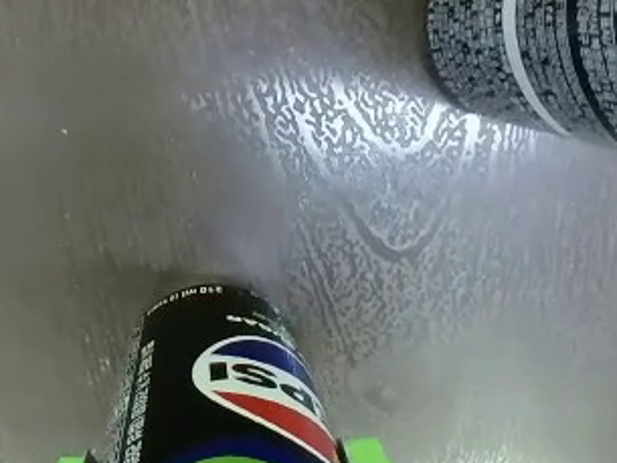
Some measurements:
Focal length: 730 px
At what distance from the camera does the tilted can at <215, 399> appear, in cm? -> Around 13.1 centimeters.
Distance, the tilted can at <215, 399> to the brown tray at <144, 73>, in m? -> Around 0.096 meters, point to point.
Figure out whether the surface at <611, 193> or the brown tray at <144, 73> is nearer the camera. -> I'd say the brown tray at <144, 73>.
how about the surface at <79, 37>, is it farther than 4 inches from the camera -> yes
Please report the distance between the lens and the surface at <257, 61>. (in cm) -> 19.3 centimeters from the camera.
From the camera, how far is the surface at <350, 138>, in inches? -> I'd estimate 8.0 inches.
